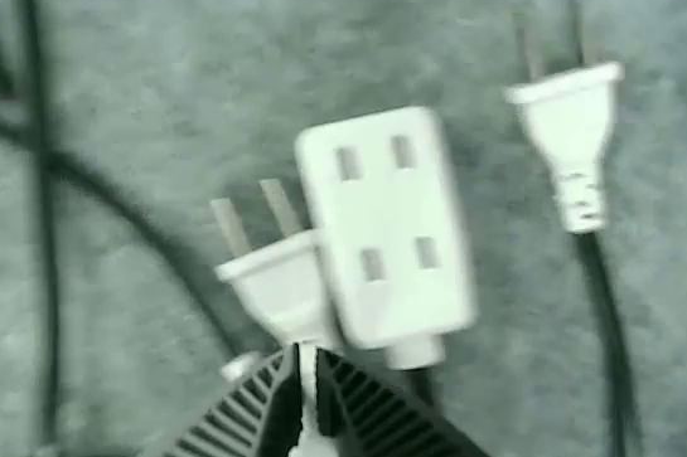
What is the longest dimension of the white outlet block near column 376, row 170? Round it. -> 5 cm
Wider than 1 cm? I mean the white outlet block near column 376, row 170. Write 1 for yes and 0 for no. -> 1
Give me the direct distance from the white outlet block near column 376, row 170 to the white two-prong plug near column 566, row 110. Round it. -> 5 cm
